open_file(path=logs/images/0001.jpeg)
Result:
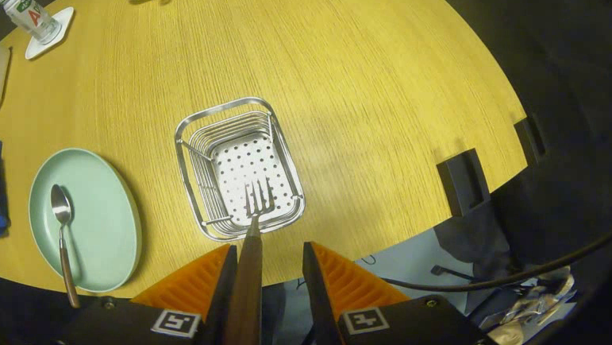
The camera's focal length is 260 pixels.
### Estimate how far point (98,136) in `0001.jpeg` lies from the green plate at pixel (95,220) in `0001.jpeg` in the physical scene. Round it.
Around 13 centimetres

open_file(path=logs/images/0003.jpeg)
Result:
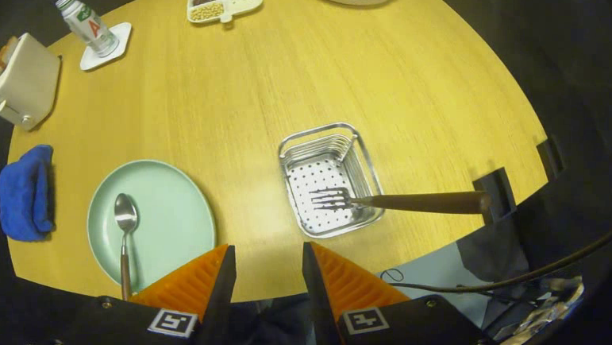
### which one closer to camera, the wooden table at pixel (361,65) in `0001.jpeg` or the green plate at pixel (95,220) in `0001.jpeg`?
The green plate

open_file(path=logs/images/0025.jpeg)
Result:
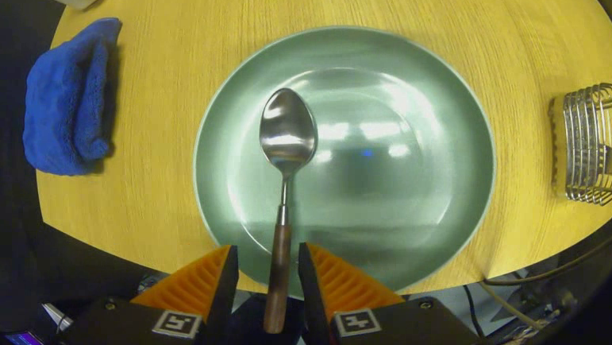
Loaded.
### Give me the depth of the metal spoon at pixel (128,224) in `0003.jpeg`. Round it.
Around 28 centimetres

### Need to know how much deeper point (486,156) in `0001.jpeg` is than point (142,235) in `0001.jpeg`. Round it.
Around 5 centimetres

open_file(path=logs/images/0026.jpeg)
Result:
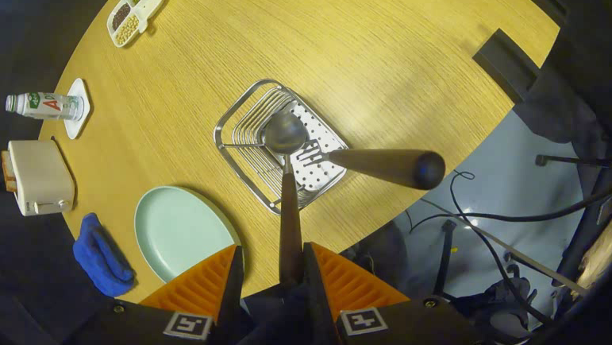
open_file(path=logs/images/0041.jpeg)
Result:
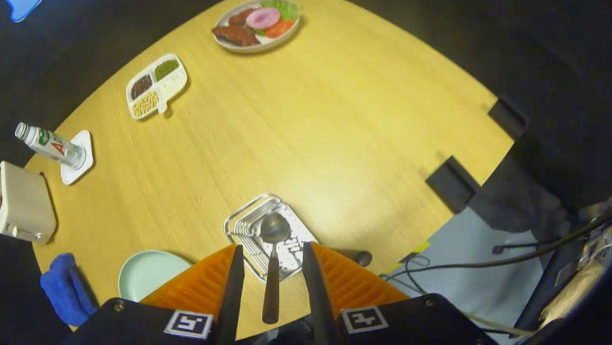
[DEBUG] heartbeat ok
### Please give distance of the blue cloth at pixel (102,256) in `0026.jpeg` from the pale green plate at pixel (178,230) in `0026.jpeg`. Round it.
Around 22 centimetres

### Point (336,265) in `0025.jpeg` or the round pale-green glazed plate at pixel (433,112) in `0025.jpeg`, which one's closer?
Point (336,265) in `0025.jpeg`

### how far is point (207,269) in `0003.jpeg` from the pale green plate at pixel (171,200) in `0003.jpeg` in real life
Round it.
Around 22 centimetres

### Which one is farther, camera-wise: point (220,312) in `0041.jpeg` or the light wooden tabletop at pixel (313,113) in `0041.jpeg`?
The light wooden tabletop at pixel (313,113) in `0041.jpeg`

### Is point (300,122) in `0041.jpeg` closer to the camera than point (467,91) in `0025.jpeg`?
No

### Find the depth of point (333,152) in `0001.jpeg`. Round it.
Around 28 centimetres

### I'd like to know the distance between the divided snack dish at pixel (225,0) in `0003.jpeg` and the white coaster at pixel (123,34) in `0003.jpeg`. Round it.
Around 26 centimetres

